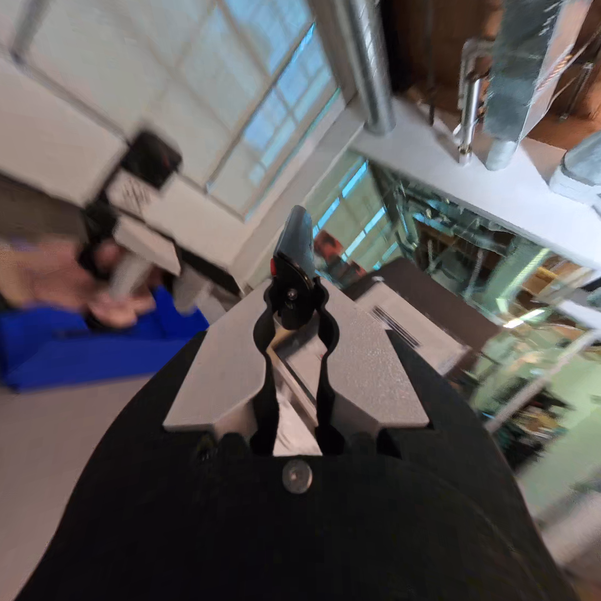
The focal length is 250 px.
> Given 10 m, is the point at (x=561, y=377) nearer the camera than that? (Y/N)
Y
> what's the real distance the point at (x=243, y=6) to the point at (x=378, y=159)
~1.92 m
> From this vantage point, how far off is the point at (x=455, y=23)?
~2.32 m
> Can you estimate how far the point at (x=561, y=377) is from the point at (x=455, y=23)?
~5.56 m
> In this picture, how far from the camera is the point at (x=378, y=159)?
~3.13 m
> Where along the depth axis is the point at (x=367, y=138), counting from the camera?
~3.25 m
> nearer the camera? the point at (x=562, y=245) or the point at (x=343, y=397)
the point at (x=343, y=397)
